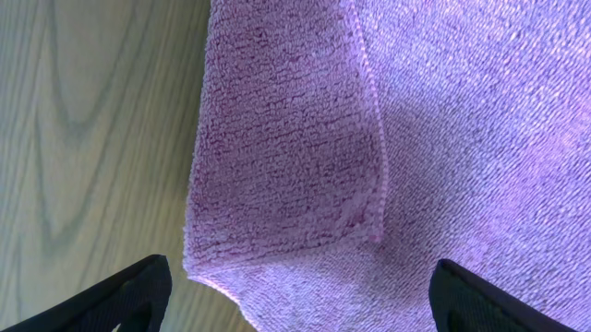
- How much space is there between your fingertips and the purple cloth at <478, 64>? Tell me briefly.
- About 9.5cm from the purple cloth at <478, 64>.
